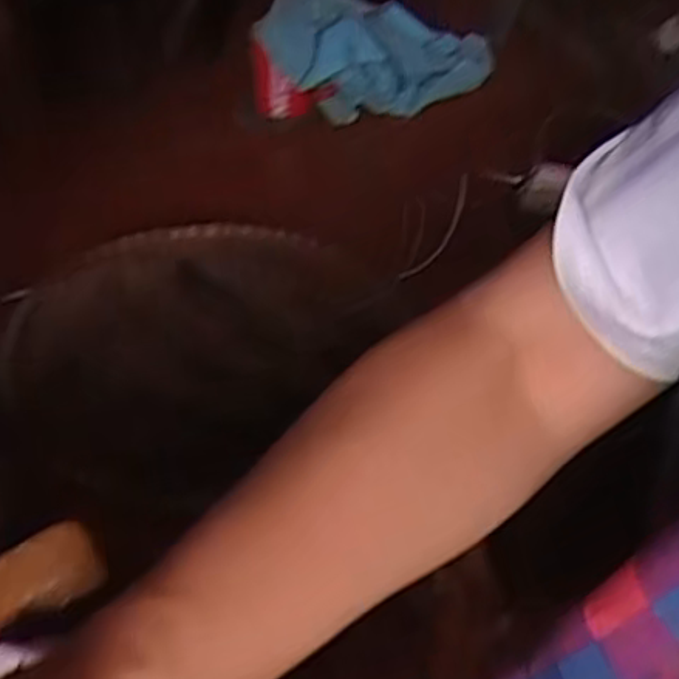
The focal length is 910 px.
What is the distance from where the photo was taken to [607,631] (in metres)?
0.231

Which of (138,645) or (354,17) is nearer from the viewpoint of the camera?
(138,645)

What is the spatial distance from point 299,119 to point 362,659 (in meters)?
0.806

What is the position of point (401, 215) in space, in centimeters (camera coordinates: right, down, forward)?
(6.1, -12.1, 90.1)

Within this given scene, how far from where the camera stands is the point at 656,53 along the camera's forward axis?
1.220m

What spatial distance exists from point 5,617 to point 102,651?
22.6 cm

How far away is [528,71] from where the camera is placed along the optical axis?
1.180 m

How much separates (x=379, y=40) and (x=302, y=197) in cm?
19.7

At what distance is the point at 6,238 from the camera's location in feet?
3.142

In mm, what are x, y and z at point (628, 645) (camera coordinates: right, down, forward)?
(73, 77, 227)

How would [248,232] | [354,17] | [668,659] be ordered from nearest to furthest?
[668,659]
[248,232]
[354,17]

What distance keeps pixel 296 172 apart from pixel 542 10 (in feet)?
1.327

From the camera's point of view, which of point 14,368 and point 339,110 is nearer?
point 14,368

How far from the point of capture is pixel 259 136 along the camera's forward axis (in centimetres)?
103.8

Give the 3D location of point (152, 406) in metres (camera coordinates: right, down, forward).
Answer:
(-0.160, 0.057, 0.778)

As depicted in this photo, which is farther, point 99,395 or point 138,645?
point 99,395

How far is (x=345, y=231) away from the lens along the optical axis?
2.875 ft

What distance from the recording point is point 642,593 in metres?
0.224

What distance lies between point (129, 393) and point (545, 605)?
504 millimetres

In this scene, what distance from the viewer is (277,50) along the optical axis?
0.986 metres

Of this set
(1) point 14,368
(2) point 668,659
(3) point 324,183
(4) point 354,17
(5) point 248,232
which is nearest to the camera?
(2) point 668,659

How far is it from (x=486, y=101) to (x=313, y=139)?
23.7 cm

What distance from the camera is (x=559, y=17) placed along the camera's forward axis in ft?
3.959
